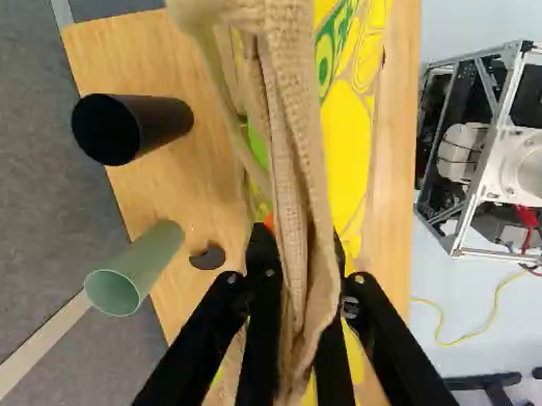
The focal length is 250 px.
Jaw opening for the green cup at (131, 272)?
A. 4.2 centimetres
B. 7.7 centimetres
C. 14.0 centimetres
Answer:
B. 7.7 centimetres
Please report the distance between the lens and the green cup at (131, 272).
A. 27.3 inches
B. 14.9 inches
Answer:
B. 14.9 inches
